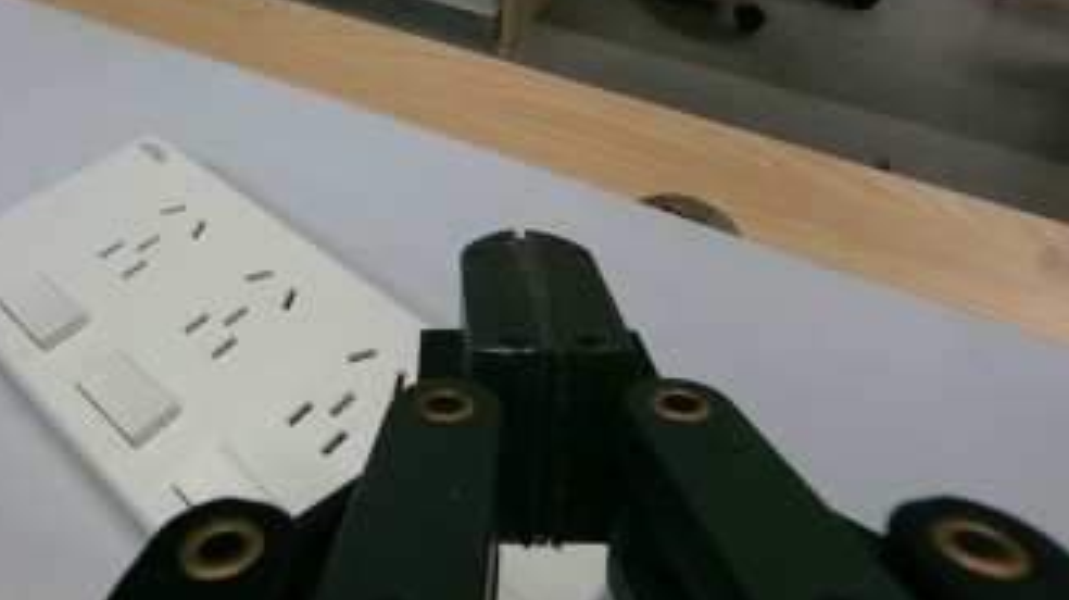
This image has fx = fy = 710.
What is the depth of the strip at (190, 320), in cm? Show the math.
Real size ≈ 8.5 cm
Edge pixels: (63, 435), (291, 231)
Size in pixels = √((291 − 63)² + (435 − 231)²) = 306 px
Distance from the camera = focal length × real size / size in pixels = 710 × 8.5 / 306 = 19.7 cm
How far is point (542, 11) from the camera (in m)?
1.64
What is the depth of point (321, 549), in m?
0.06
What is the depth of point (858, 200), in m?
0.31
